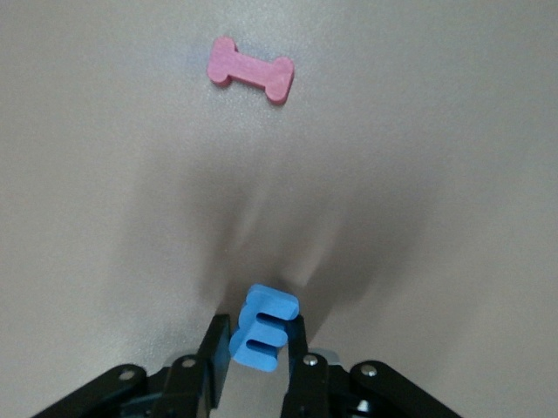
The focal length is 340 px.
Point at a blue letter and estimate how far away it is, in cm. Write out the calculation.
Position in the image: (264, 329)
Endpoints: (249, 366), (277, 290)
Size in the image = sqrt((277 - 249)^2 + (366 - 290)^2) = 81 px
Real size: about 3.6 cm
Depth = focal length * real size / size in the image = 340 * 3.6 / 81 = 15.1 cm
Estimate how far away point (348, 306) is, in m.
0.155
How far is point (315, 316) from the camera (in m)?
0.155
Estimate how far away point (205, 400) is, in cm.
10.4
